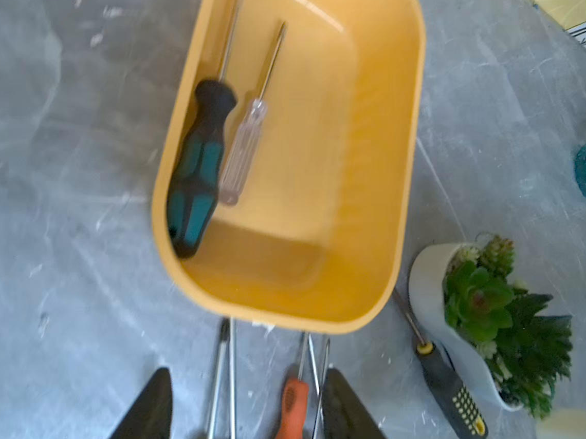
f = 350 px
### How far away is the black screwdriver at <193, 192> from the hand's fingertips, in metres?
approx. 0.12 m

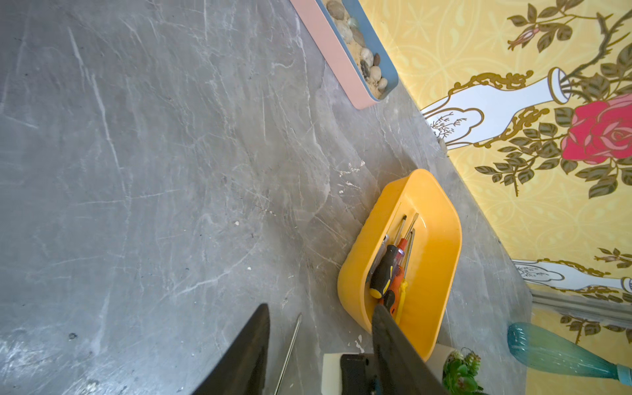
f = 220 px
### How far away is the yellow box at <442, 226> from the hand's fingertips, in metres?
approx. 0.39 m

